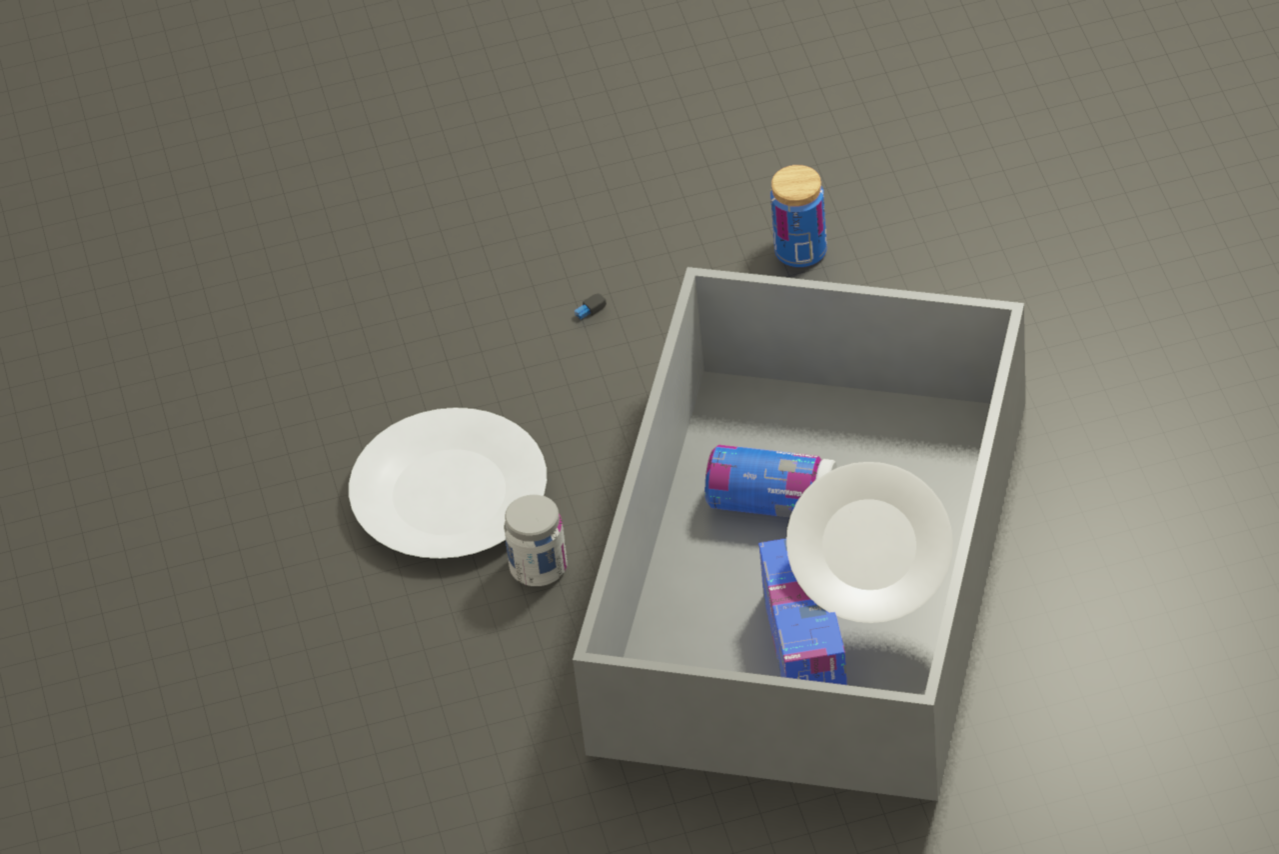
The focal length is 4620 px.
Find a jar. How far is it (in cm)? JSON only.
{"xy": [798, 216], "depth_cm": 558.0}
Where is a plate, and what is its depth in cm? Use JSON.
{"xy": [869, 542], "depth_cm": 519.4}
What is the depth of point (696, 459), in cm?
545.2
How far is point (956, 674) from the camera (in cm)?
513.0
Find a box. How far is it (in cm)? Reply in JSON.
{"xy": [799, 623], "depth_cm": 515.2}
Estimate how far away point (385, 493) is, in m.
5.45
